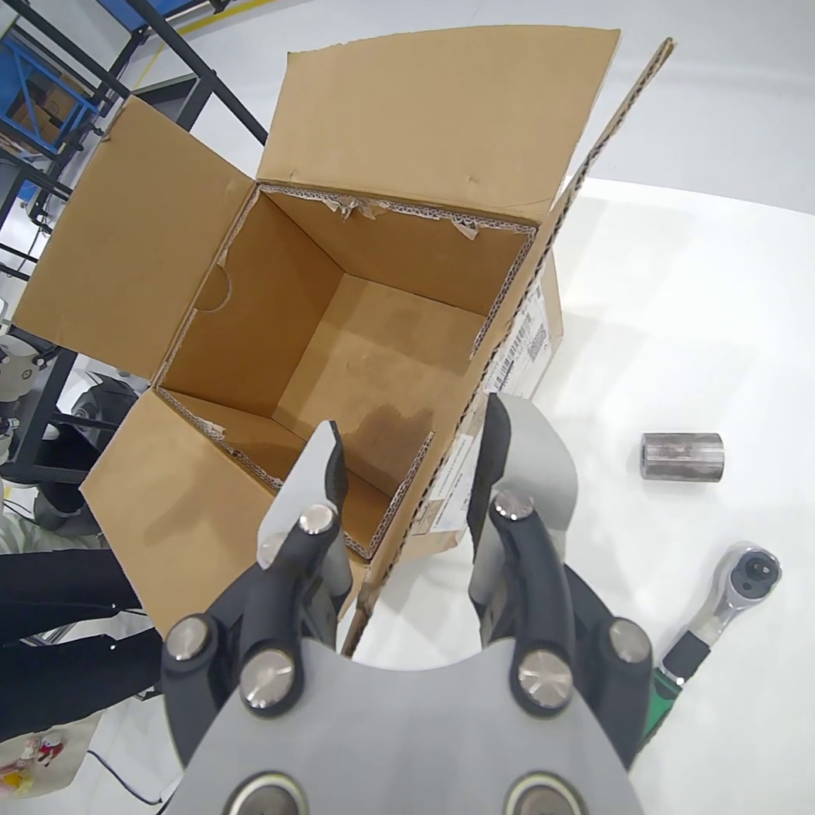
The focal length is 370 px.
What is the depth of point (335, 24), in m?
1.78
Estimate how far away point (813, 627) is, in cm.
24.3
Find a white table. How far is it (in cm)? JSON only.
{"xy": [750, 309], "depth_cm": 29.7}
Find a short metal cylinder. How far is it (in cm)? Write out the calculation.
Location: (682, 458)
Opposite edges: (682, 433), (682, 481)
Size in pixels = 481 - 433 = 48 px
Actual size: about 3.6 cm
Depth = focal length * actual size / size in pixels = 370 * 3.6 / 48 = 27.8 cm
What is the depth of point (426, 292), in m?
0.41
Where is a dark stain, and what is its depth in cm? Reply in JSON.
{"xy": [396, 421], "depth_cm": 41.0}
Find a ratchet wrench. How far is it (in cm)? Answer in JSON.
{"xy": [722, 610], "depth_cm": 26.8}
